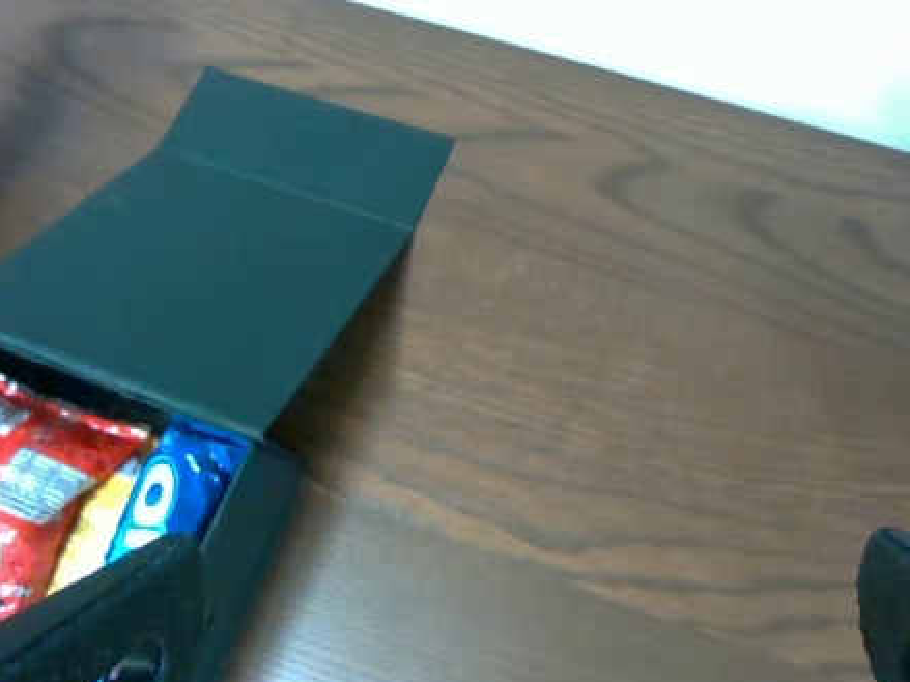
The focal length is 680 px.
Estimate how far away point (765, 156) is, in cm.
47.5
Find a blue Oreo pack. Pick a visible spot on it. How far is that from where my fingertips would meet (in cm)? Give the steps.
Where the fingertips would meet: at (521, 583), depth ≈ 9.5 cm
Blue Oreo pack: at (200, 452), depth ≈ 33.5 cm
Forward = object depth − fingertip depth = 33.5 − 9.5 = 24.0 cm
Right of the fingertips ≈ -16.1 cm
Down from the fingertips ≈ 2.3 cm
Straight-line distance = √(forward² + right² + down²) = √(24.0² + (-16.1)² + 2.3²) = 29.0 cm
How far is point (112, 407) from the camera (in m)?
0.41
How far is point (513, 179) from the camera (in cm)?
47.1
